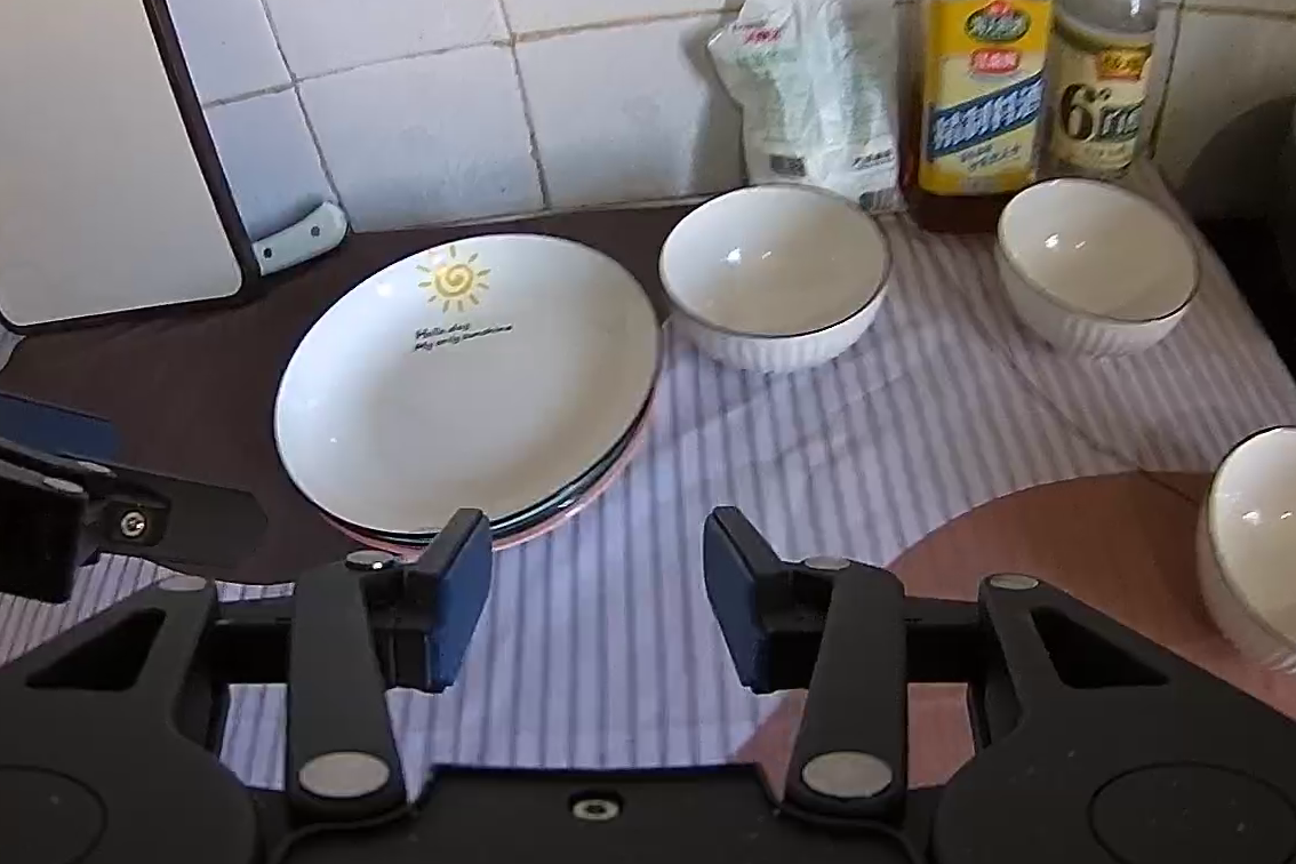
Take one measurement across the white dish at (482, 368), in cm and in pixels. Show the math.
True size ≈ 19.9 cm
Opposite edges: (275, 425), (657, 339)
Size in the image = sqrt((657 - 275)^2 + (425 - 339)^2) = 392 px
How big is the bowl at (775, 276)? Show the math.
True size ≈ 11.8 cm
Opposite edges: (661, 278), (888, 278)
Size in the image = 888 - 661 = 227 px
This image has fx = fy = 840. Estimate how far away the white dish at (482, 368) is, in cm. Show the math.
Distance = focal length * true size / size in the image = 840 * 19.9 / 392 = 42.6 cm
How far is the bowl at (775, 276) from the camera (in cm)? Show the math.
Distance = focal length * true size / size in the image = 840 * 11.8 / 227 = 43.7 cm
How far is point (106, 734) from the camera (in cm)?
5.6
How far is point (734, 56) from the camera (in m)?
0.473
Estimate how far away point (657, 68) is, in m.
0.511
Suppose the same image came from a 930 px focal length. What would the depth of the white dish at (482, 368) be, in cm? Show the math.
Distance = focal length * true size / size in the image = 930 * 19.9 / 392 = 47.2 cm
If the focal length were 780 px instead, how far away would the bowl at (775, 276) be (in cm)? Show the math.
Distance = focal length * true size / size in the image = 780 * 11.8 / 227 = 40.5 cm
